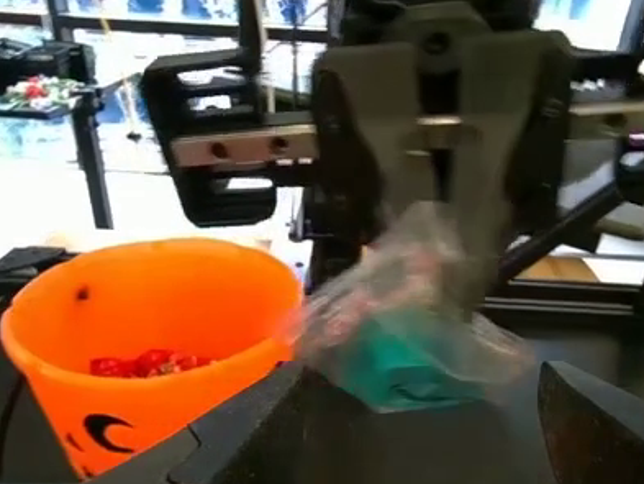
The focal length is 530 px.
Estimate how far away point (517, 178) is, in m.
0.141
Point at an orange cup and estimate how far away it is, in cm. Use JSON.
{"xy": [195, 297], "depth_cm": 41.2}
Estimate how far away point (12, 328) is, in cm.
29.9
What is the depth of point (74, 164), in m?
3.319
